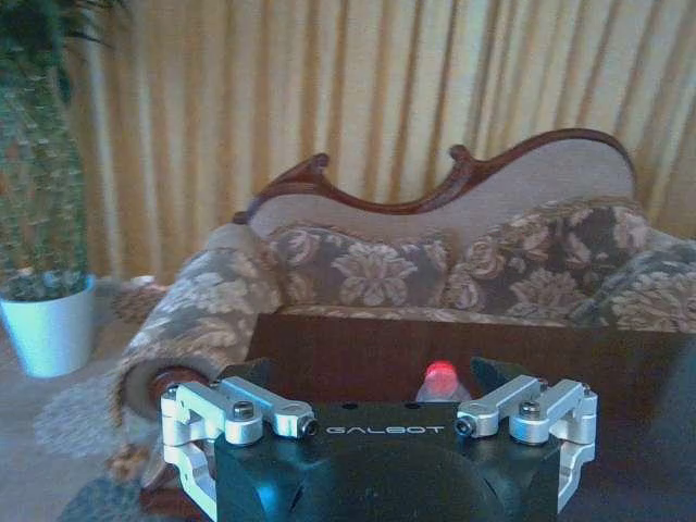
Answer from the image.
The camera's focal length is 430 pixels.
(1) Can you tell how far the surface at x=49, y=24 is from the camera, in meters?
Solution: approx. 1.26 m
(2) Please report how much more distance separates the camera from the surface at x=665, y=146 than from the surface at x=149, y=368. [meters]
Solution: approx. 1.39 m
(3) Checking: how far is the surface at x=671, y=136 from my camera right now, in meters?
Solution: approx. 2.29 m
(4) Is the surface at x=69, y=371 less than 4 m away from where the picture was taken?
Solution: yes
(5) Say which is more distant from the camera: the surface at x=206, y=144 or the surface at x=580, y=283.
Solution: the surface at x=206, y=144
